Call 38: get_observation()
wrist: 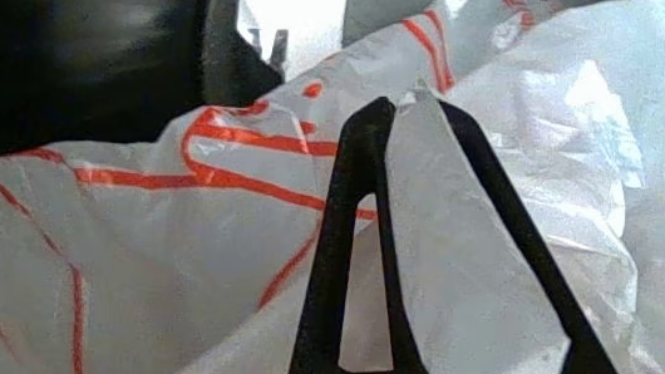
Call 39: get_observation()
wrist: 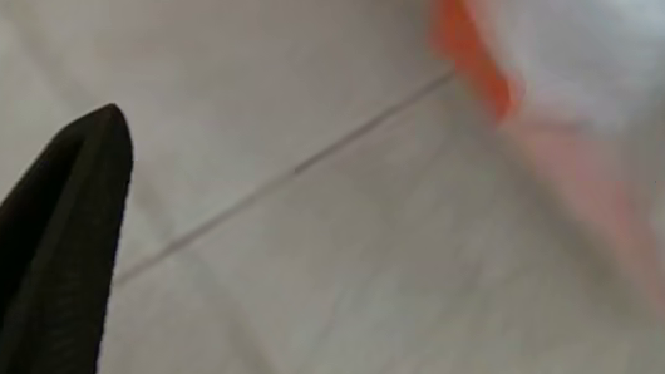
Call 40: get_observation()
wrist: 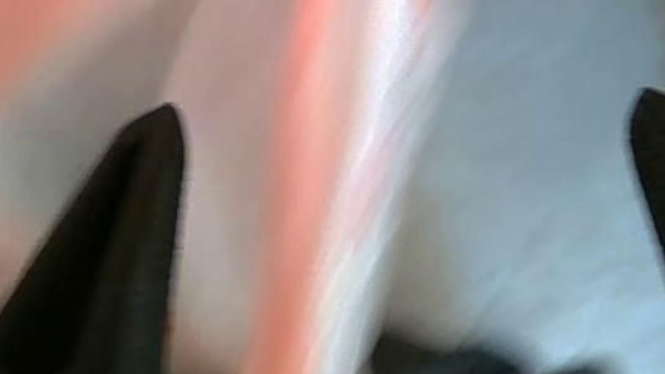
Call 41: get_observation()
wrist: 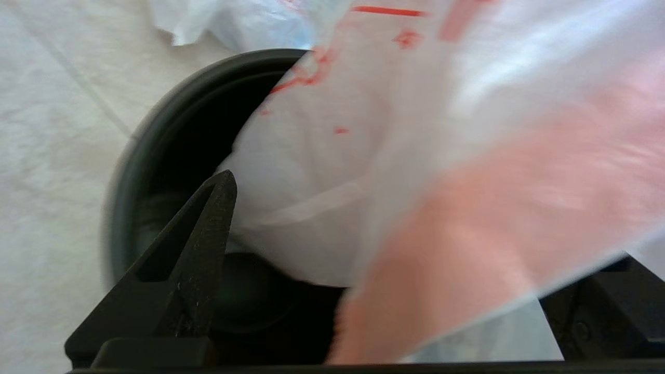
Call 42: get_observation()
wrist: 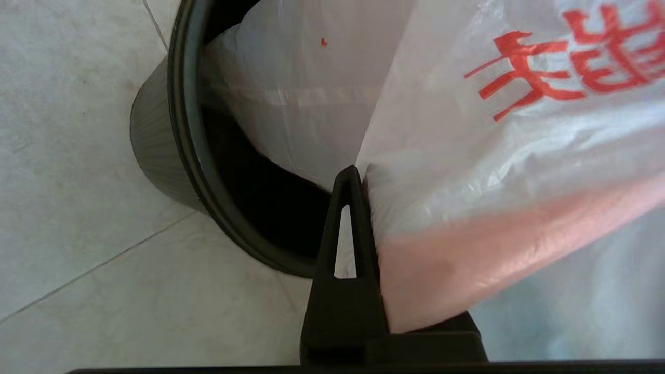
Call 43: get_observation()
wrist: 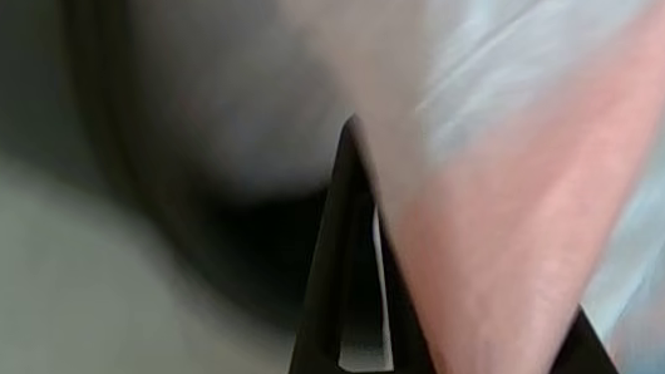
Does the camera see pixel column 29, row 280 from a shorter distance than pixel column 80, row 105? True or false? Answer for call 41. true
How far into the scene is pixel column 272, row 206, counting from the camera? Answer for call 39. Its depth is about 30.6 centimetres.
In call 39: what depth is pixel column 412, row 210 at The camera is 32.1 centimetres from pixel column 412, row 210.
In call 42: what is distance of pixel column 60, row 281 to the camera Estimated at 34.9 centimetres.
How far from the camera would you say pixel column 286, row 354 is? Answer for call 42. Roughly 54.0 centimetres from the viewpoint.
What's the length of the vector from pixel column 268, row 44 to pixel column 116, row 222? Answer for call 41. Approximately 37.4 centimetres.
